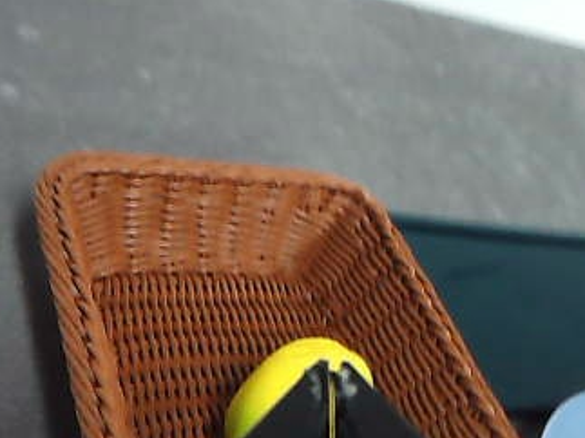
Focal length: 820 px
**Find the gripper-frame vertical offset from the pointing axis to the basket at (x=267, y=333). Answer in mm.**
Down 135 mm.

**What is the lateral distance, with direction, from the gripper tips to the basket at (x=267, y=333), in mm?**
Left 35 mm.

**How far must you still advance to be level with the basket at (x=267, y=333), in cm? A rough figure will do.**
27 cm.

